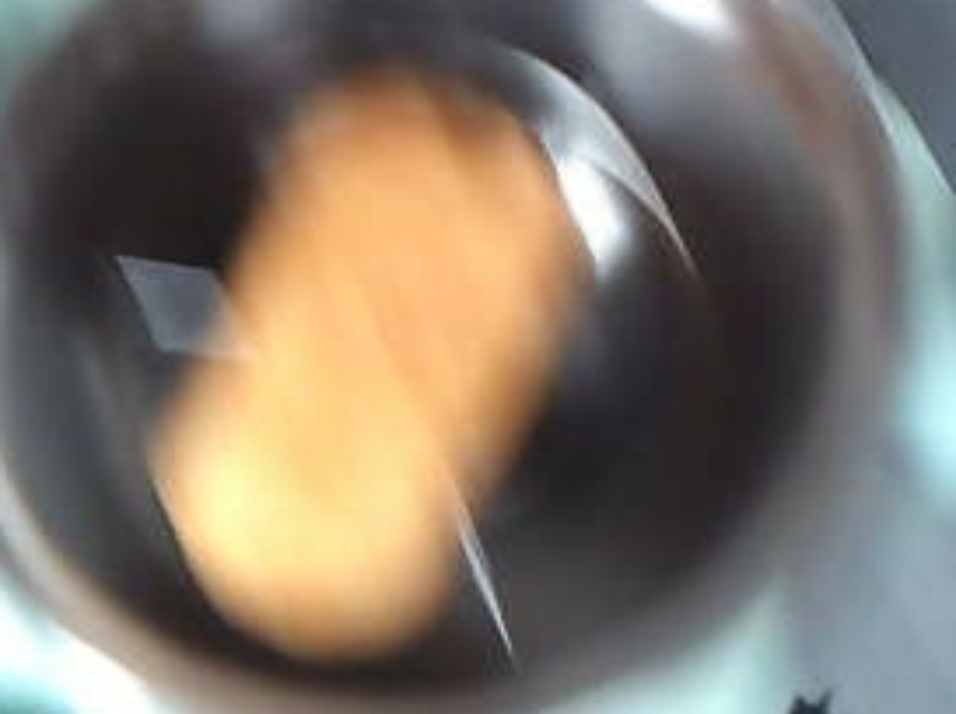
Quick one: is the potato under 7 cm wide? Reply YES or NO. YES
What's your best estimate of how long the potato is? roughly 9.3 cm
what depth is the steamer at roughly 24.5 cm
